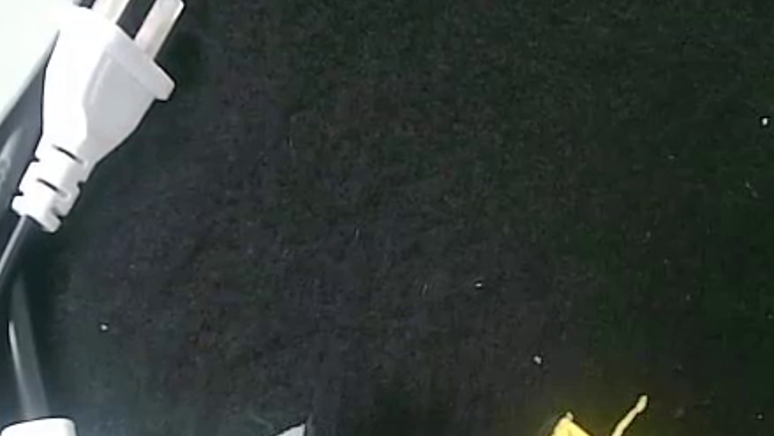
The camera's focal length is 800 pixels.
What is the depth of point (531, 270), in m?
0.162
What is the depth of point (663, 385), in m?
0.158
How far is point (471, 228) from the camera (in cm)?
16.3
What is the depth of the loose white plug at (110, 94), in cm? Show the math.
True span ≈ 1.9 cm
Edge pixels: (45, 79), (152, 104)
Apparent span = √((152 − 45)² + (104 − 79)²) = 110 px
Depth = focal length × true span ÷ apparent span = 800 × 1.9 ÷ 110 = 13.8 cm
